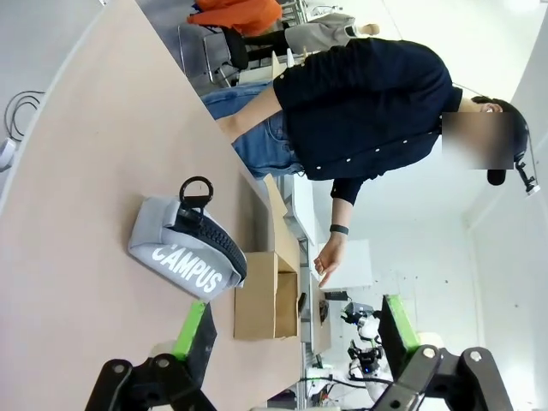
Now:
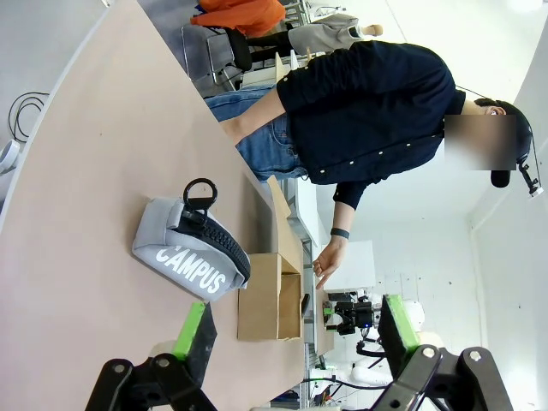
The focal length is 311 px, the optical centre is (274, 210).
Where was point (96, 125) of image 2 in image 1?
[92, 123]
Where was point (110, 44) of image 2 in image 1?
[107, 41]
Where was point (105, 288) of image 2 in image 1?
[101, 287]
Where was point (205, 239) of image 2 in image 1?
[202, 237]
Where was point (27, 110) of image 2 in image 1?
[23, 108]
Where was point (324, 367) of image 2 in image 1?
[321, 366]
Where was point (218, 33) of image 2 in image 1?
[215, 32]
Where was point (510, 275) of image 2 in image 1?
[507, 274]
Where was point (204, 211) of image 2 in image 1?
[200, 210]
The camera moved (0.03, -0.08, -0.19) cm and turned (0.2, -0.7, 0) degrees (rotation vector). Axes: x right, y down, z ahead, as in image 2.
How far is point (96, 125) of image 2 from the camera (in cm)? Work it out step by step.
In image 1: (92, 123)
Lens distortion: too large to triangulate
Depth by eye ≈ 29.8 cm
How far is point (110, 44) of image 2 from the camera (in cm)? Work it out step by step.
In image 1: (107, 41)
Lens distortion: too large to triangulate
Depth by eye ≈ 31.3 cm
